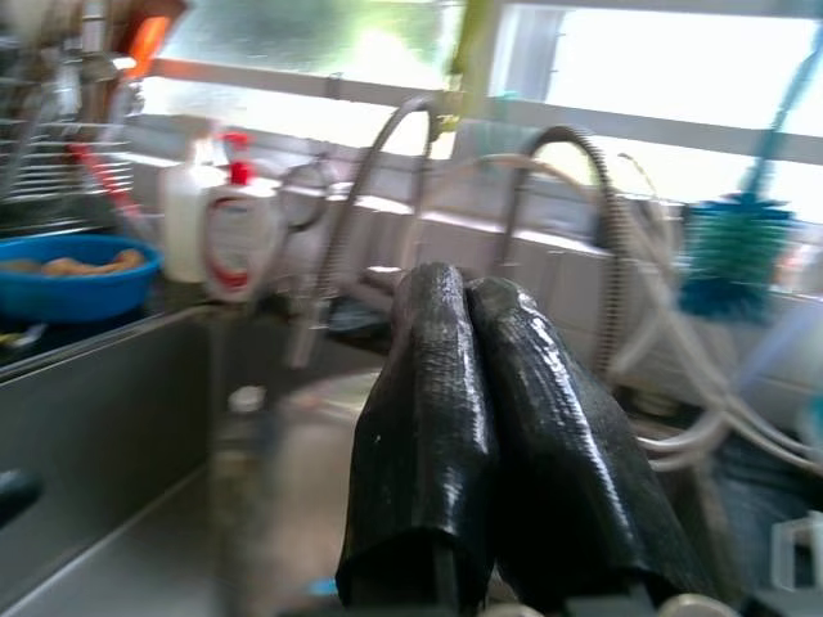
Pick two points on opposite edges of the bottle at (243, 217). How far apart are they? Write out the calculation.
Actual size: about 8.3 cm
Endpoints: (206, 217), (280, 217)
Size in pixels = 280 - 206 = 74 px
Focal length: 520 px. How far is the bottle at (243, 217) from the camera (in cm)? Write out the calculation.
Depth = focal length * actual size / size in pixels = 520 * 8.3 / 74 = 58.3 cm
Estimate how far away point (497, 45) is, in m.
0.540
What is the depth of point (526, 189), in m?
0.536
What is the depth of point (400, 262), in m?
0.502
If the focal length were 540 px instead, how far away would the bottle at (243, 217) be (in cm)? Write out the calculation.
Depth = focal length * actual size / size in pixels = 540 * 8.3 / 74 = 60.6 cm
